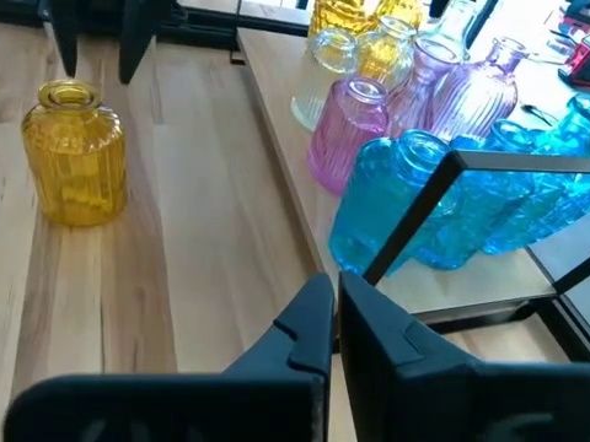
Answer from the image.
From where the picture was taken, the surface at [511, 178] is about 25 cm away.
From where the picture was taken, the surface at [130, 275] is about 28 cm away.
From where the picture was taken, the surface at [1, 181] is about 31 cm away.
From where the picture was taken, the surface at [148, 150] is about 37 cm away.
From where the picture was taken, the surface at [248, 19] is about 58 cm away.
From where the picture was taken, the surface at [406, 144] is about 24 cm away.
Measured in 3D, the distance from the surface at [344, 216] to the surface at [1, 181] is 26 cm.
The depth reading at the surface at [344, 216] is 27 cm.
